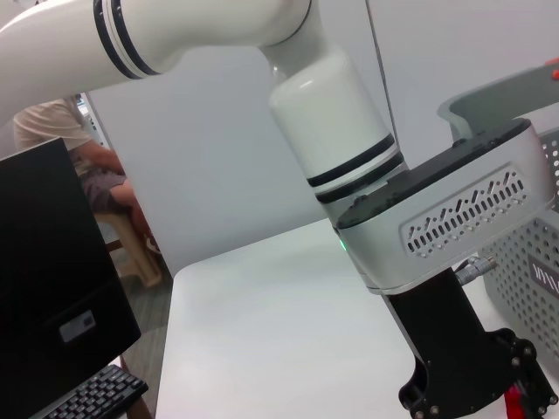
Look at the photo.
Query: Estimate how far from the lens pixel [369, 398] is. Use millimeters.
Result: Depth: 445 millimeters.
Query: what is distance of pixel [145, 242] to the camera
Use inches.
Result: Roughly 97.2 inches.
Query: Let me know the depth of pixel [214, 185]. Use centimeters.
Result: Somewhere near 77.8 centimeters.
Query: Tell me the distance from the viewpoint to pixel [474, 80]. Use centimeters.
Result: 76.0 centimeters from the camera.
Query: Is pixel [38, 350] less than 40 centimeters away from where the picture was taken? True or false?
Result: False
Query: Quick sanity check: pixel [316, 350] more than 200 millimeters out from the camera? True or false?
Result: True
